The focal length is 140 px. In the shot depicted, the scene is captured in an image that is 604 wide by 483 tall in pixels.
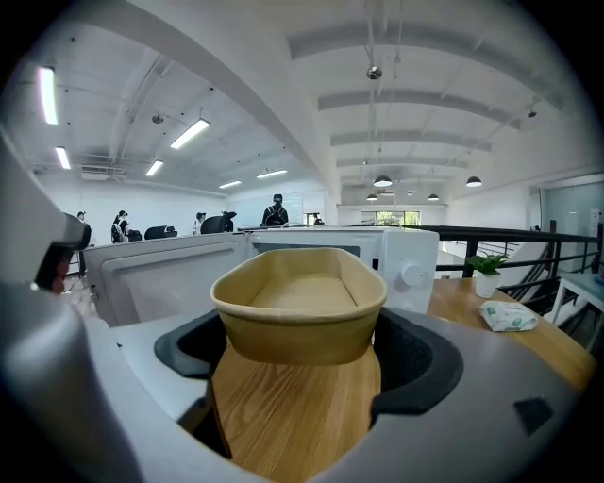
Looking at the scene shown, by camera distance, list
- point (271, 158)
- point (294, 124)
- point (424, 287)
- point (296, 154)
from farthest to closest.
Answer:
point (271, 158), point (296, 154), point (294, 124), point (424, 287)

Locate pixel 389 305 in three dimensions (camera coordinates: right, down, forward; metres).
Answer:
(0.172, 0.128, 0.240)

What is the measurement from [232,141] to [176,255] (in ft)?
16.45

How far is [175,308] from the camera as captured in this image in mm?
218

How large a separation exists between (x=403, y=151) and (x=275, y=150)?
4.57 meters

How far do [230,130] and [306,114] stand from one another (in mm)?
2486

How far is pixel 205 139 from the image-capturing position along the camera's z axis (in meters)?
3.27

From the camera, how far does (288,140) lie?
66.05 inches

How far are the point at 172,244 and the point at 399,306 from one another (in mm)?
448

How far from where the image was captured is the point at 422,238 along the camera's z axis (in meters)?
0.20

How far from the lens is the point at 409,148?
12.037ft

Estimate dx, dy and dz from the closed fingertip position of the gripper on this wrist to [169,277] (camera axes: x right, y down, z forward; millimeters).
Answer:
(-246, 20, 106)

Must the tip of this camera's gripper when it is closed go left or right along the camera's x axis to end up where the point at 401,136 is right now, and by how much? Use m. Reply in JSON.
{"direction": "right", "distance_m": 3.001}

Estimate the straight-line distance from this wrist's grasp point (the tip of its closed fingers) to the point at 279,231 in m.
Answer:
0.25

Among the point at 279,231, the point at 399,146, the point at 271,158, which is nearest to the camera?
the point at 279,231

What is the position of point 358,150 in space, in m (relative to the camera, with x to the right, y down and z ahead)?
(1.988, -3.124, 4.330)

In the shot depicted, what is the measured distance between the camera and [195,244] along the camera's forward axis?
0.26m

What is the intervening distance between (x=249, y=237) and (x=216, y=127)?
4.45 metres

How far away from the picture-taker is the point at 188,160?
13.767ft

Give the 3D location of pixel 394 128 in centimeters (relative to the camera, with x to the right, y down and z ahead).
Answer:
(269.5, -319.7, 305.5)

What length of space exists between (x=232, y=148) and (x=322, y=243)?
17.881 ft

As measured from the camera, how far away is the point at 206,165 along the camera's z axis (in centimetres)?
493.0

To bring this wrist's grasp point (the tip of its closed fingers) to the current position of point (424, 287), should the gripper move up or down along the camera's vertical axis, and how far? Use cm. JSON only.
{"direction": "down", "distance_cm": 3.2}

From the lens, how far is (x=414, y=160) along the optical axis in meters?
4.16

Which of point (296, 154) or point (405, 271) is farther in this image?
point (296, 154)

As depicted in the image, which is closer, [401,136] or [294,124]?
[294,124]

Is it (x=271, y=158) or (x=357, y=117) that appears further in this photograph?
(x=271, y=158)
